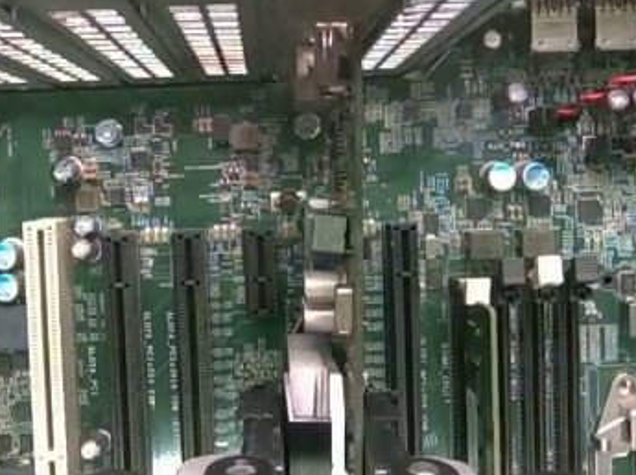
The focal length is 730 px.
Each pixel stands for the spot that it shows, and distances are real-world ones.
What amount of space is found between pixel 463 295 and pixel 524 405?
1.69 inches

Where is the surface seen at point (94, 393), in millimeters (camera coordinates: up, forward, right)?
(-46, 213, -66)

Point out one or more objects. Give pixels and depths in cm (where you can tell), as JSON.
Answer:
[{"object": "gpu", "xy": [314, 435]}, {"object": "green board", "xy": [441, 188], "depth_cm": 21.7}]

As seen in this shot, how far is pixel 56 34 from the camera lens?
0.132 meters

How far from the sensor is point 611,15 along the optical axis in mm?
201

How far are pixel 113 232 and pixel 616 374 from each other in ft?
0.511

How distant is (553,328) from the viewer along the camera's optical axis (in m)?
0.219

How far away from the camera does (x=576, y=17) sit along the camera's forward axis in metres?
0.200

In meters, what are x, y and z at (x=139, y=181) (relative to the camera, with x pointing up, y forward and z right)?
(0.017, 0.211, -0.053)

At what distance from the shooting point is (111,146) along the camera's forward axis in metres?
0.209

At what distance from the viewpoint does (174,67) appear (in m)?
0.180

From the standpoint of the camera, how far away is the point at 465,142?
0.711 ft

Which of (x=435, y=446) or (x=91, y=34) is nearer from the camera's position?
(x=91, y=34)

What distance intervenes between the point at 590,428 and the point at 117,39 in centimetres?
17.7

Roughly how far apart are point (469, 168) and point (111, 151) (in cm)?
10.6

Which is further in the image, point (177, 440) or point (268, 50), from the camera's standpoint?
point (177, 440)

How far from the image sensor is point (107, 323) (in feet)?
0.694

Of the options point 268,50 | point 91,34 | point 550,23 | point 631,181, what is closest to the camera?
point 91,34
